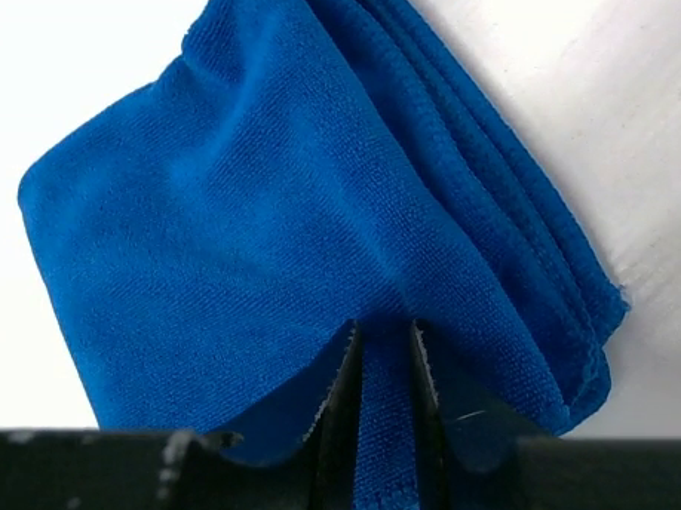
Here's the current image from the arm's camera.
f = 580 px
pixel (49,347) z-depth: 273 mm
Euclidean distance pixel (49,347) to pixel (144,248): 111 mm
sensor-to-pixel (628,208) distance: 146 mm
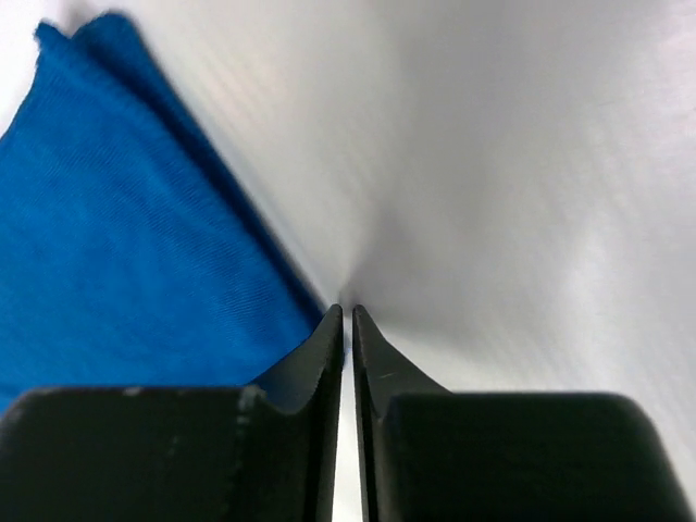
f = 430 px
pixel (219,324) z-depth: 191 mm
Euclidean distance pixel (496,321) to pixel (219,324): 120 mm
sensor-to-pixel (643,99) distance: 87 mm
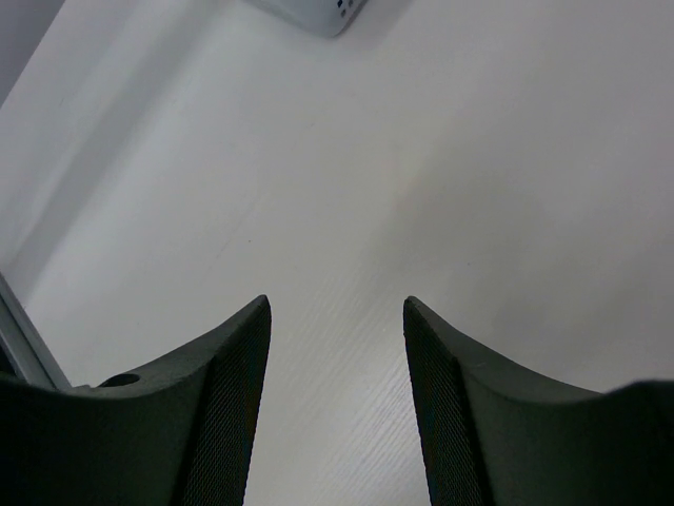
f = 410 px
pixel (221,344) z-depth: 100 mm
Euclidean distance pixel (196,193) to pixel (221,344): 321 mm
sensor-to-pixel (101,171) distance: 458 mm
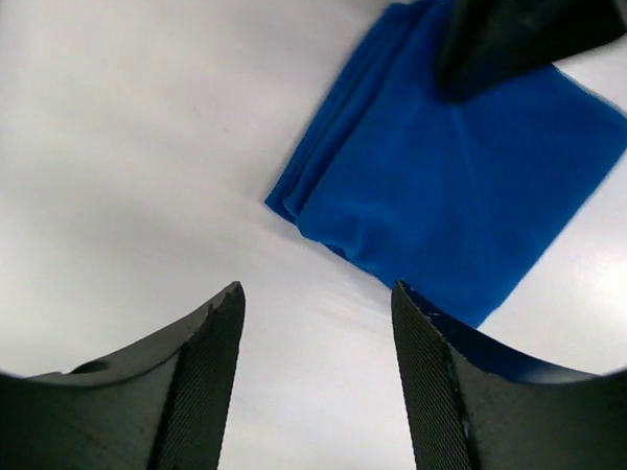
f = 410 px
pixel (409,306) z-depth: 121 mm
Euclidean distance pixel (467,401) to pixel (154,72): 240 mm
sensor-to-pixel (154,72) distance: 238 mm
